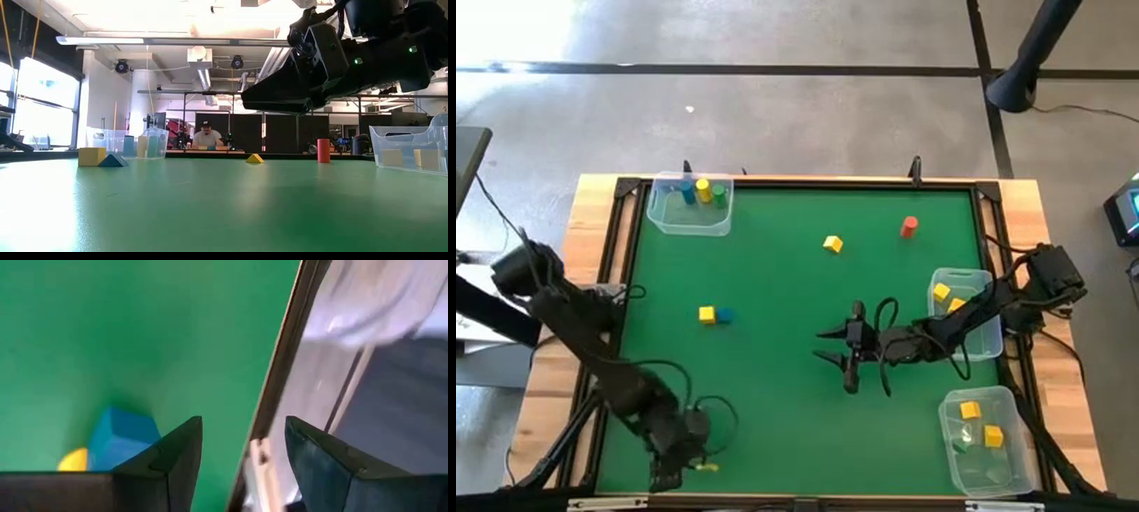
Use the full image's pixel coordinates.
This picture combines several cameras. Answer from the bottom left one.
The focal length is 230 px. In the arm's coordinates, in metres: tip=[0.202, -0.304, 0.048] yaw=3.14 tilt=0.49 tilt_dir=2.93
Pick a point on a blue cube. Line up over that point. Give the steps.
Blue cube: at (120, 438)
Where the gripper would land: (200, 382)
Gap right in the image: about -0.056 m
Gap up in the image: about -0.010 m
Image right, in the arm's axes = (cos(yaw), sin(yaw)) = (cos(3.14), sin(3.14)) = (-1.000, 0.002)
Image up, in the arm's axes = (-sin(yaw), cos(yaw)) = (-0.002, -1.000)
Move = gap right * image right + gap up * image up = -0.056 * (-1.000, 0.002) + (-0.010) * (-0.002, -1.000) = (0.056, 0.010) m
New position = tip + move = (0.202, -0.304) + (0.056, 0.010) = (0.258, -0.294) m
Length of the move = sqrt(0.056^2 + 0.010^2) = 0.057 m
Lined up already (within 0.02 m)? 0.057 >= 0.02, so no
